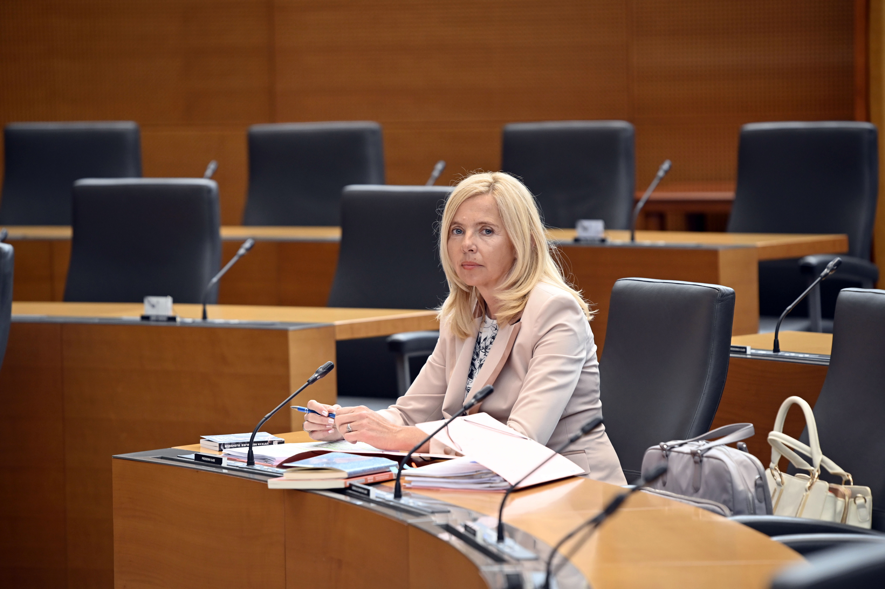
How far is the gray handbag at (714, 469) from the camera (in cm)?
965.0
